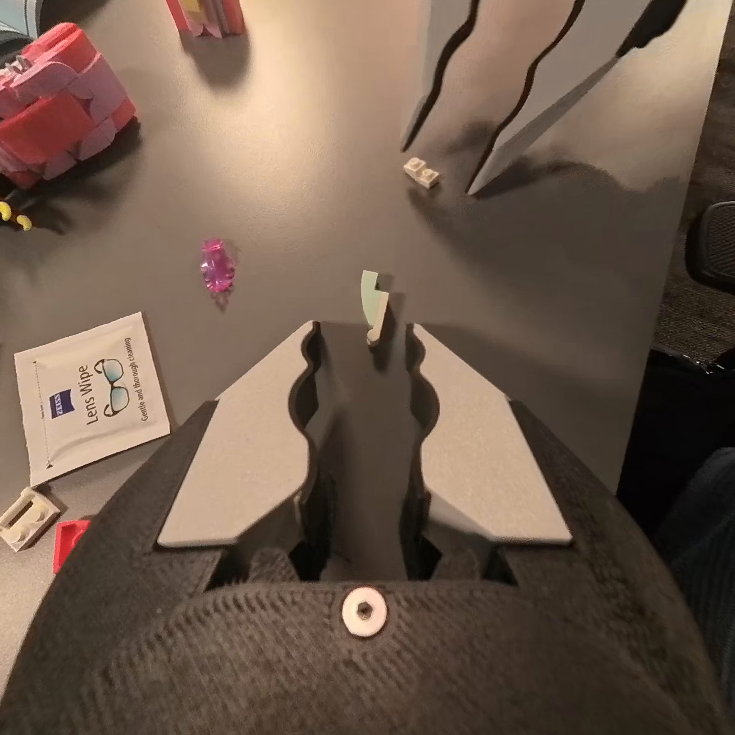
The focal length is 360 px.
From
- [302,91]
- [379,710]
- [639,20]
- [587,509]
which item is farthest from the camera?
[302,91]

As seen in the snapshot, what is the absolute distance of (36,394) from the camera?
14.2 cm

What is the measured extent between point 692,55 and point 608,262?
0.15 meters

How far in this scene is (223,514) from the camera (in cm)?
6.7

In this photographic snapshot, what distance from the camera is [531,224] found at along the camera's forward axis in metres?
0.17

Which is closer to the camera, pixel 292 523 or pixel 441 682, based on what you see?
pixel 441 682

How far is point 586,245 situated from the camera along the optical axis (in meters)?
0.17

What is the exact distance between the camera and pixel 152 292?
15.7 cm

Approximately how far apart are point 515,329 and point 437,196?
0.07 m

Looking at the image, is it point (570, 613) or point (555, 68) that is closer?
point (570, 613)

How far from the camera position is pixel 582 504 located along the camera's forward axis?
6.9cm

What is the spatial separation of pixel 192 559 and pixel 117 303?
136 millimetres

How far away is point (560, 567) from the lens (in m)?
0.06

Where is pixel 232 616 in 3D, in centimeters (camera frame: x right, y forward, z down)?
(-1.8, 5.0, 3.4)

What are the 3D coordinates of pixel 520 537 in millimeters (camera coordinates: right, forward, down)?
(27, 64, 30)

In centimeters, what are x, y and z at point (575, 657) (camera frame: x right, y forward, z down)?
(2.6, 4.6, 3.7)

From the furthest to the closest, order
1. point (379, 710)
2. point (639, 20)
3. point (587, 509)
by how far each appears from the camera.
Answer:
point (639, 20), point (587, 509), point (379, 710)

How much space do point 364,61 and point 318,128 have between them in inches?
2.12

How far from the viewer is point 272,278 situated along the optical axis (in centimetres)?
16.0

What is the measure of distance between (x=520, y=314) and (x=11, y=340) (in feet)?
0.70

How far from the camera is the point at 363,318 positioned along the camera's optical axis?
0.513 ft

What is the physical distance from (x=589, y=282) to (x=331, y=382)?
125 millimetres

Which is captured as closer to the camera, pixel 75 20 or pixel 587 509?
pixel 587 509
